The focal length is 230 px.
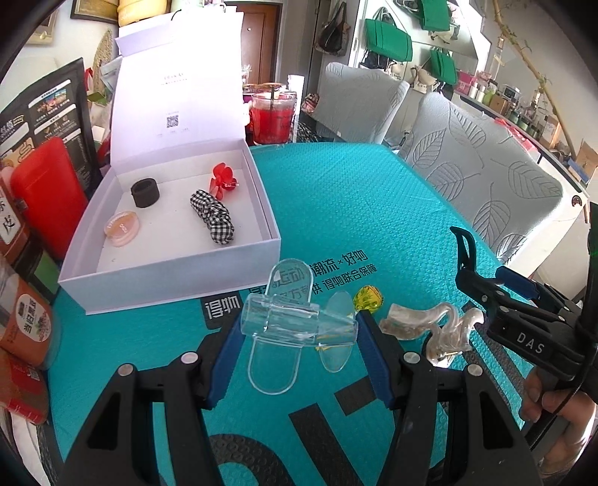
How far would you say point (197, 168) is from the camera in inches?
12.27

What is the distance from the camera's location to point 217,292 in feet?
0.661

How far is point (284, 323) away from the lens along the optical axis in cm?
10.2

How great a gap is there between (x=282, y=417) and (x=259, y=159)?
1.201ft

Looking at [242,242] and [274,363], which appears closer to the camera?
[274,363]

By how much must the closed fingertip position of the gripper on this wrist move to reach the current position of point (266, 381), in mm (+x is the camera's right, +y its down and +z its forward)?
(-24, 64, 27)

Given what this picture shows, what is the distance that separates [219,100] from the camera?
277 millimetres

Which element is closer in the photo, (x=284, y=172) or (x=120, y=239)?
(x=120, y=239)

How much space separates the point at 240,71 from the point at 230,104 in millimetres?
65

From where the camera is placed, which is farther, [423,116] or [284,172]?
[423,116]

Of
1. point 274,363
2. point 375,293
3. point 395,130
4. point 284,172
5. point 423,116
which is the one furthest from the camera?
point 395,130

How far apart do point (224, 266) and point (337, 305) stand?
10.5 cm

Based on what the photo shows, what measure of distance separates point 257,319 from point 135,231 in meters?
0.231

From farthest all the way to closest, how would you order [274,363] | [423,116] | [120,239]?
1. [423,116]
2. [120,239]
3. [274,363]

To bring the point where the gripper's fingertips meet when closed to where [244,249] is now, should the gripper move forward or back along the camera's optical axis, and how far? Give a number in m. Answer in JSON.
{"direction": "forward", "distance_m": 0.041}

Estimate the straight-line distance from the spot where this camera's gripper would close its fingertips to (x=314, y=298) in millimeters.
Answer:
83

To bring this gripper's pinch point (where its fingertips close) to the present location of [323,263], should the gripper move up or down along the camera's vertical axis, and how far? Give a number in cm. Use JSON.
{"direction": "up", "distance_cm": 2.4}

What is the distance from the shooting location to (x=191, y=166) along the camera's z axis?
307 millimetres

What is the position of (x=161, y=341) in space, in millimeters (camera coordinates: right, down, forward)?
(-119, 77, 164)

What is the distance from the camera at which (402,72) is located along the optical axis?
4.823ft

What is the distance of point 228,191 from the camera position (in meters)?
0.300

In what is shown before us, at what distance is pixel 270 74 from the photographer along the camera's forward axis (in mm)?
2907

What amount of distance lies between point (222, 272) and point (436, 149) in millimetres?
551

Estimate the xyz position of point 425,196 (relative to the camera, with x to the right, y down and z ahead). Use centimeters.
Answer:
(22.0, -9.8, 34.3)

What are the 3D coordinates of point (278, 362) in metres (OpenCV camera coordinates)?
(-0.016, 0.088, 0.168)

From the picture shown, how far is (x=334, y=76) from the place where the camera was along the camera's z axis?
2.435ft

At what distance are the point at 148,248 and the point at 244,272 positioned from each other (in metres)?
0.131
